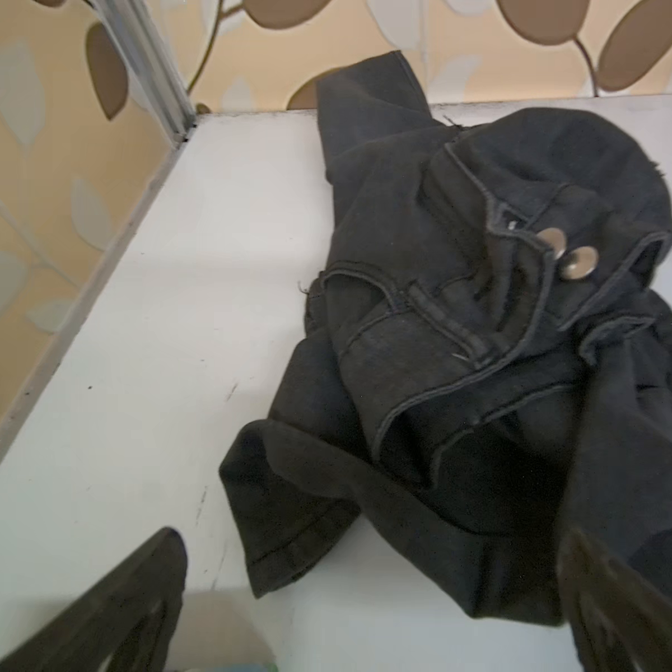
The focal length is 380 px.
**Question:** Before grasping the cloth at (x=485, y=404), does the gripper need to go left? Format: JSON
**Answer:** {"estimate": false}

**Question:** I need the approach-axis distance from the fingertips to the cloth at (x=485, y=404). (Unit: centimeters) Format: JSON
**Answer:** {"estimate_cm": 8.4}

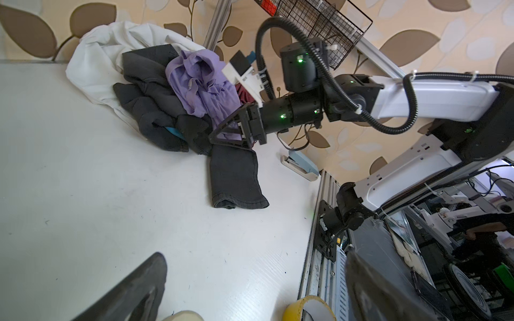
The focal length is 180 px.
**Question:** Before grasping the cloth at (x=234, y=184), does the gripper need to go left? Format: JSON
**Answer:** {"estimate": true}

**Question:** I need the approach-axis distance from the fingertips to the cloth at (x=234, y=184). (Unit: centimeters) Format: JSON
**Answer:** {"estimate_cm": 30.6}

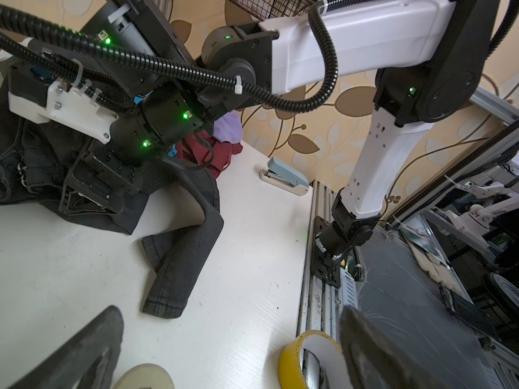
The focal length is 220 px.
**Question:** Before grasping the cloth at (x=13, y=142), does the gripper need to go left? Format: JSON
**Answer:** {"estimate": true}

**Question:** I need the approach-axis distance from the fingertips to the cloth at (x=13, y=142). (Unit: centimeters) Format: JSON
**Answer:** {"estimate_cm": 23.8}

